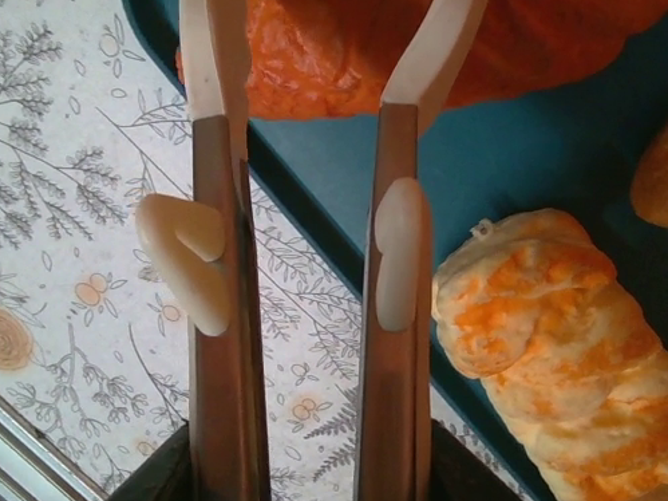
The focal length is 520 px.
What does the golden-orange bread @ (534, 314) measure across, in m? -> around 0.055 metres
How much does the golden-orange bread @ (534, 314) measure along its longest side, in m? -> around 0.110 metres
What distance is the tray from the camera at, in m? -> around 0.179 metres
